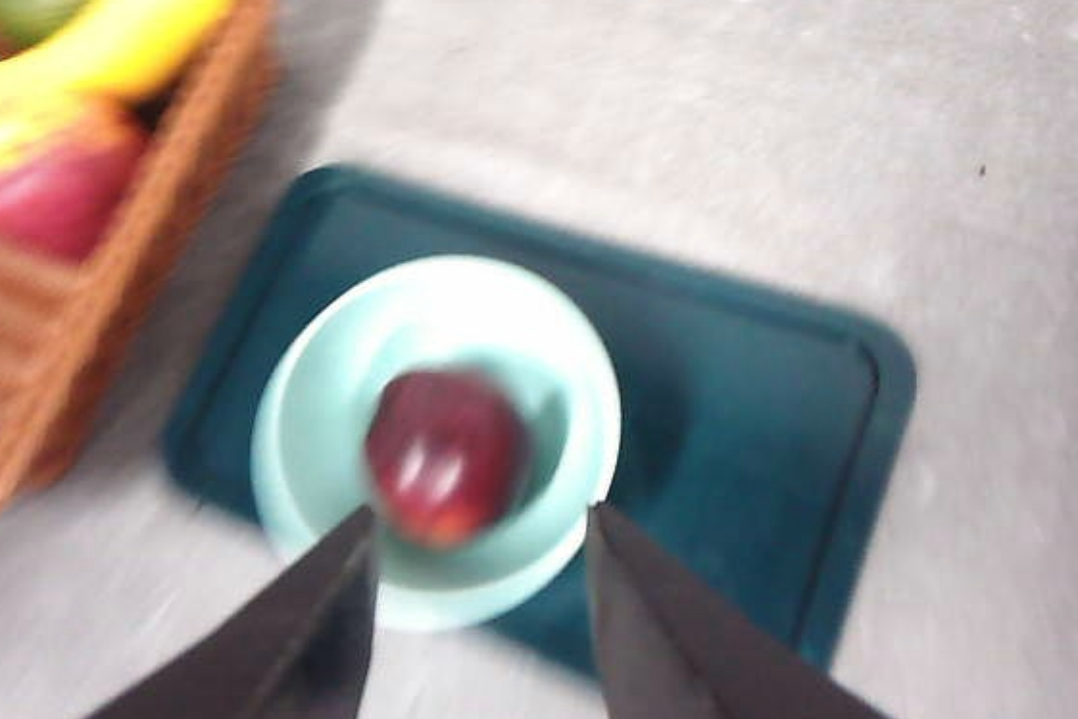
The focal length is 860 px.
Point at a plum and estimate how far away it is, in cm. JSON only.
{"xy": [448, 446], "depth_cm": 28.0}
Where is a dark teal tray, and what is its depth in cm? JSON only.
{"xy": [763, 398], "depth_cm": 32.0}
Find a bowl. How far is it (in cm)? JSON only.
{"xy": [435, 312], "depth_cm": 32.2}
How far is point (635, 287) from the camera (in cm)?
34.5
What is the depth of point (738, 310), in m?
0.333
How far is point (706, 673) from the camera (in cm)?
7.7
